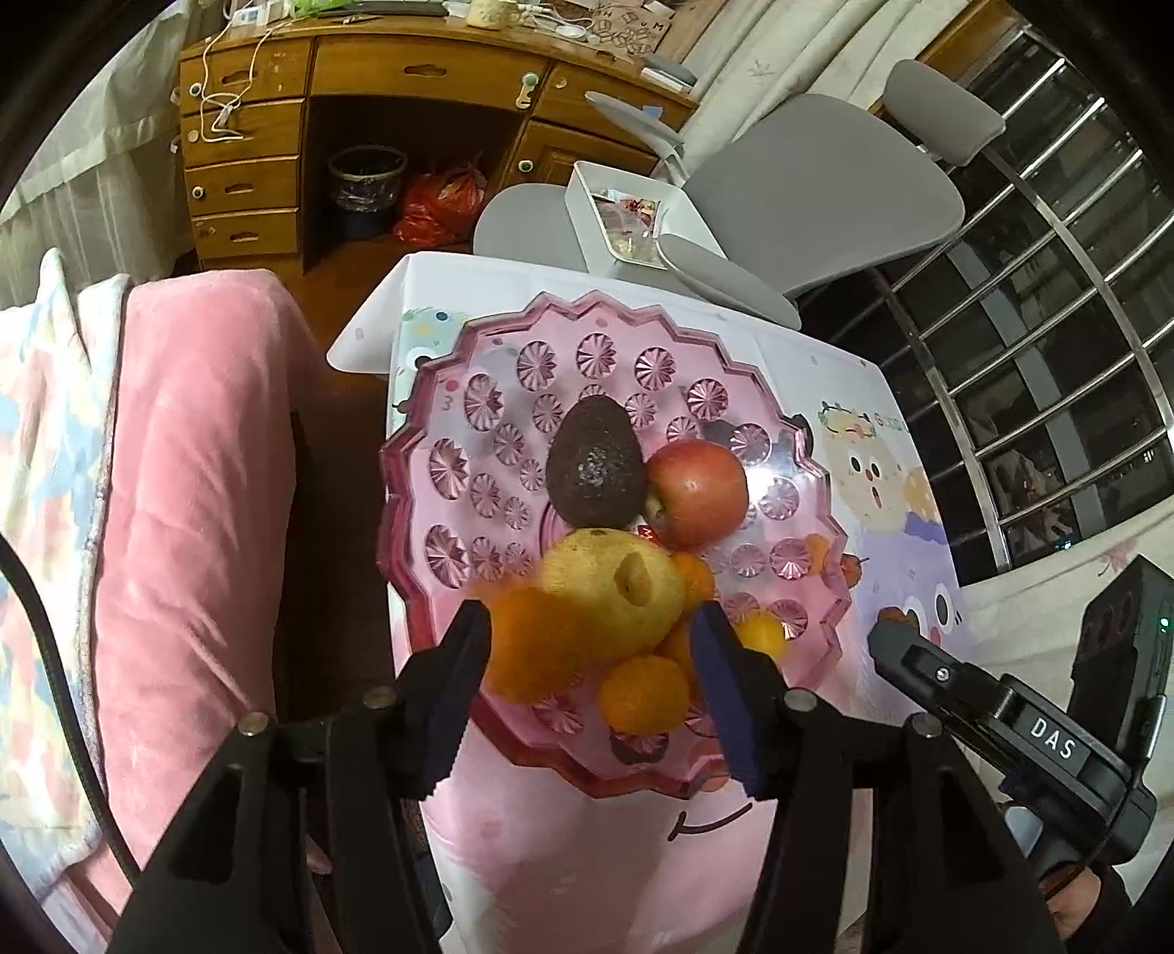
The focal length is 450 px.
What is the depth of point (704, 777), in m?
0.172
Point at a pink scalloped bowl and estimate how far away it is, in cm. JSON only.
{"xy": [470, 514], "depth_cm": 22.1}
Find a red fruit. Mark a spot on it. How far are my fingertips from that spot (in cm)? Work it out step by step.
Where the fingertips would meet: at (584, 615), depth ~ 13.1 cm
Red fruit: at (698, 498), depth ~ 24.2 cm
Forward = object depth - fingertip depth = 24.2 - 13.1 = 11.1 cm
Right of the fingertips ~ 6.2 cm
Down from the fingertips ~ -3.4 cm
Distance = sqrt(forward**2 + right**2 + down**2) = sqrt(11.1**2 + 6.2**2 + (-3.4)**2) = 13.2 cm
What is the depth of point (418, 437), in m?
0.189
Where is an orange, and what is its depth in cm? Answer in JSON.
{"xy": [646, 690], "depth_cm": 17.9}
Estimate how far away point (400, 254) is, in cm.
113.3
